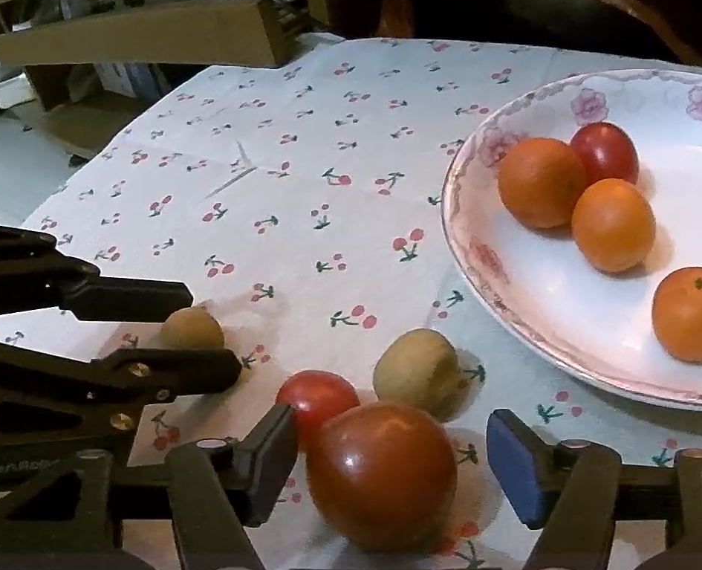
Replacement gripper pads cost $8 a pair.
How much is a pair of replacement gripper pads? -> $8 a pair
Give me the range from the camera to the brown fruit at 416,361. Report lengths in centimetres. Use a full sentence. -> The distance from the camera to the brown fruit at 416,361 is 16.8 centimetres.
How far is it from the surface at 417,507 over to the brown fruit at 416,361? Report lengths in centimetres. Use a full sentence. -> The estimated distance from the brown fruit at 416,361 to the surface at 417,507 is 5.7 centimetres.
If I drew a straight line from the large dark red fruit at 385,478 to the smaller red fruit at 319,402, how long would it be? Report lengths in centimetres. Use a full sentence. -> Going straight from the large dark red fruit at 385,478 to the smaller red fruit at 319,402 covers 3.3 centimetres.
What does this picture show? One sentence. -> Robot grippers working around round fruits on a cherry-print tablecloth, next to a dish with more fruit in it.
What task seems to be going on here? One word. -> Picking
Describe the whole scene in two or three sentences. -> Black gripper jaws reach over a table covered with a white cherry-print cloth, with a large dark red round fruit between one pair. A smaller red fruit and a brownish one sit just behind it, and another brownish one is by a second black gripper on the left. A floral-patterned dish at the right holds orange fruits and a red one.
